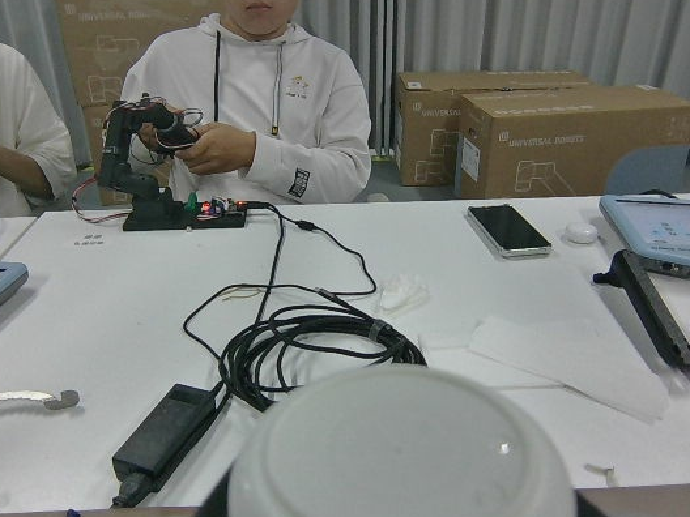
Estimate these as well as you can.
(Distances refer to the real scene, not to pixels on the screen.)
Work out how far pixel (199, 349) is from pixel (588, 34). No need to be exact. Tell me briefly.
The distance from pixel (199, 349) to pixel (588, 34) is 311 cm.
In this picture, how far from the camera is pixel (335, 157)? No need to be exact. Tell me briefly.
Pixel (335, 157) is at a depth of 128 cm.
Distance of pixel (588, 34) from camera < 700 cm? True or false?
True.
